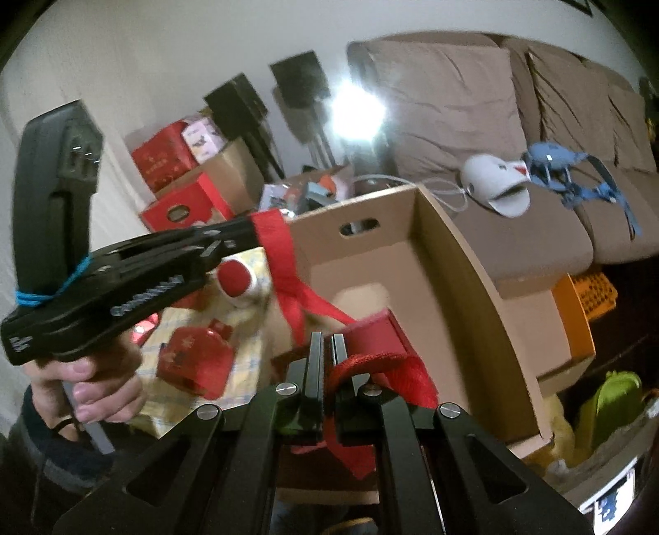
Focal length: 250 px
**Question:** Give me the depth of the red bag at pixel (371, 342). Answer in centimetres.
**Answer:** Looks like 21.5 cm.

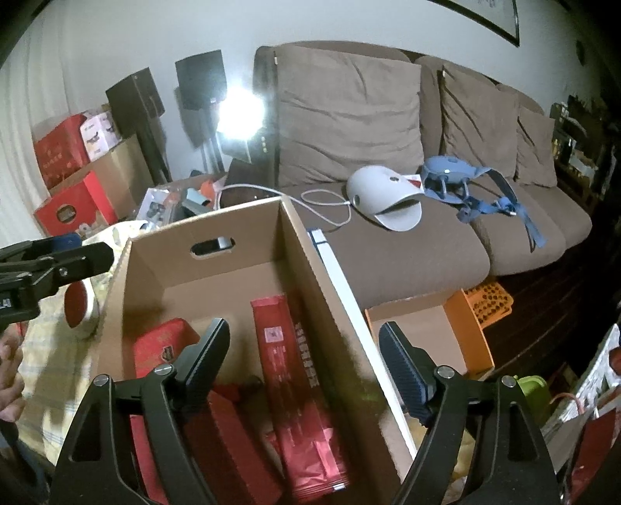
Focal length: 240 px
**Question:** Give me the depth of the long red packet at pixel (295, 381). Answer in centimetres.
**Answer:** Looks like 22.5 cm.

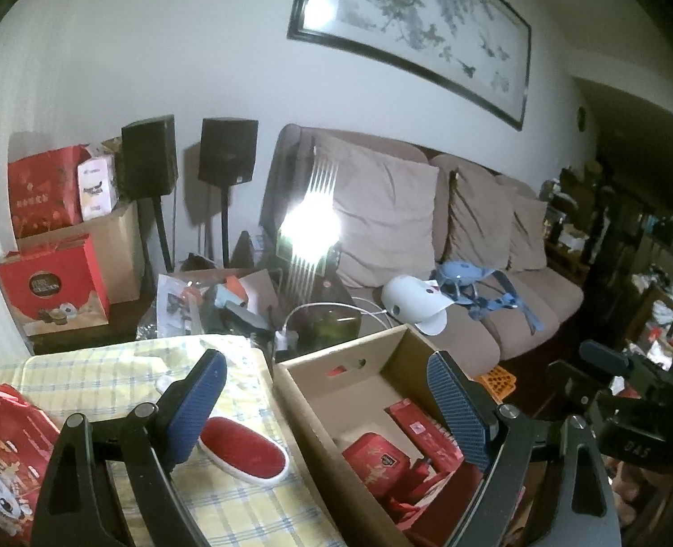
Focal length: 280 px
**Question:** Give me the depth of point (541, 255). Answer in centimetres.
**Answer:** Looks like 148.1 cm.

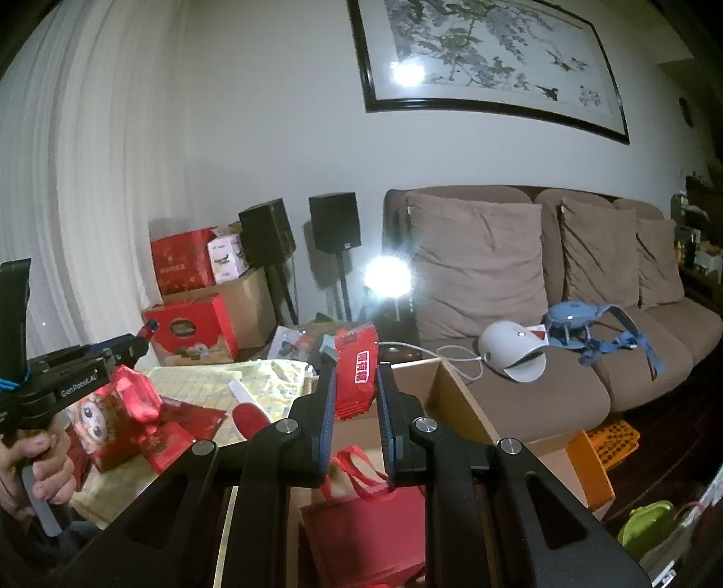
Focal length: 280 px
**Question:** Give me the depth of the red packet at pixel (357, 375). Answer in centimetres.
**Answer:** Looks like 11.9 cm.

